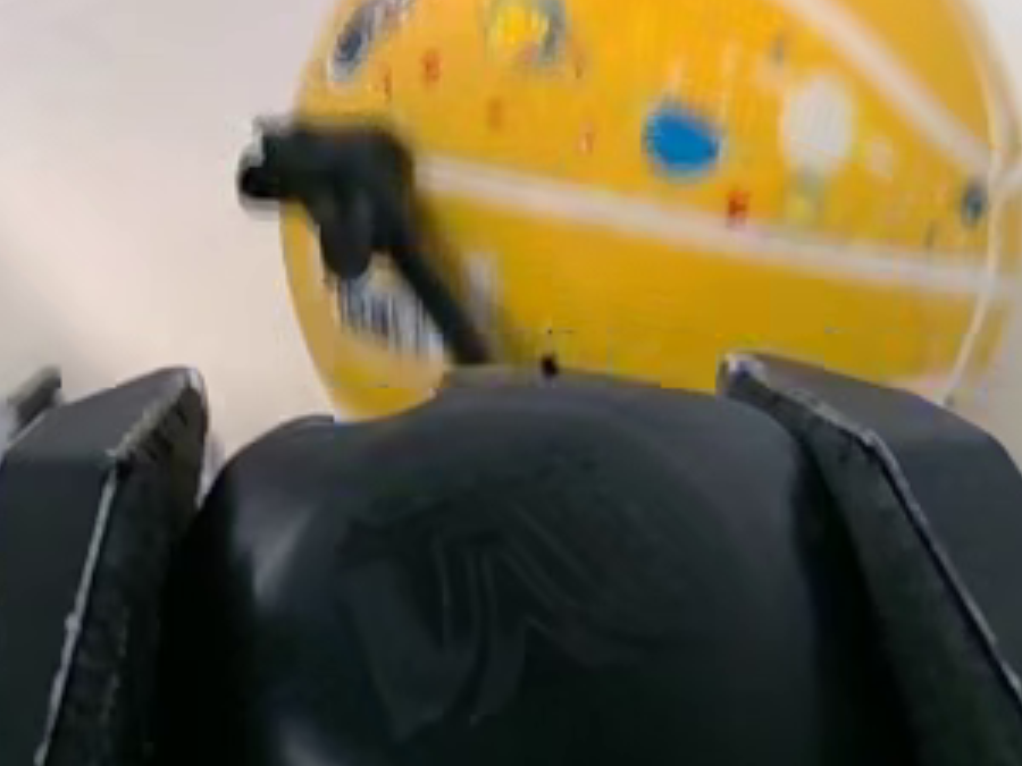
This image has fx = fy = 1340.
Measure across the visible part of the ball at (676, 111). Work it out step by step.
True span ≈ 14.8 cm
Edge pixels: (301, 93), (1015, 129)
Span in the image = √((1015 - 301)² + (129 - 93)²) = 715 px
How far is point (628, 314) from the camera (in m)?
0.252
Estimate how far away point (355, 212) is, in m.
0.251
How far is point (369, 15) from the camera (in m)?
0.288
